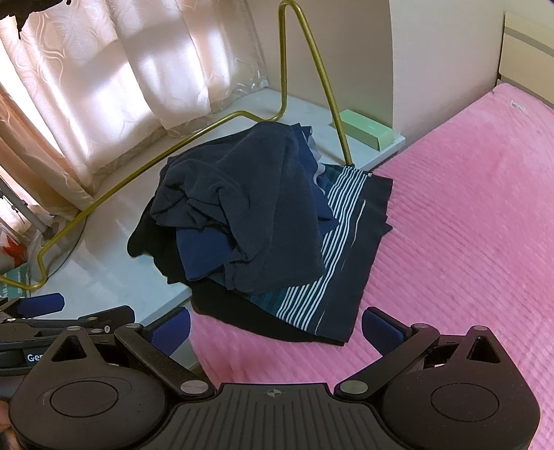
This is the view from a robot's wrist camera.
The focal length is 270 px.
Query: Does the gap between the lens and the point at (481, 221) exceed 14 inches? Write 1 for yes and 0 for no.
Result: 1
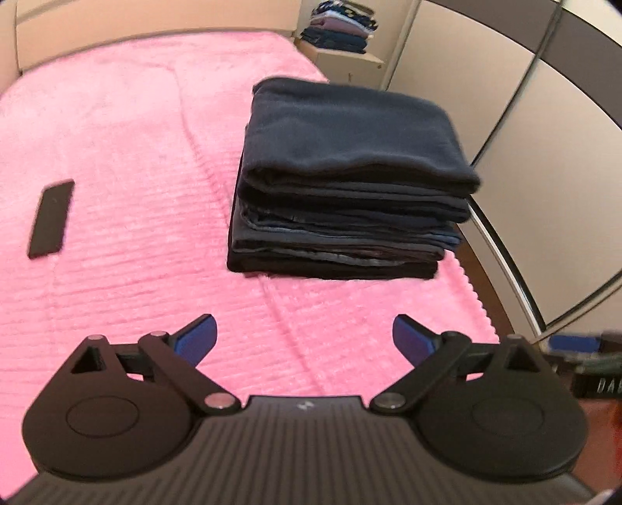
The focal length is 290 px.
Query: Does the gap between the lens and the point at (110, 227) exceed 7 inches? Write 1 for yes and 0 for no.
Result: 1
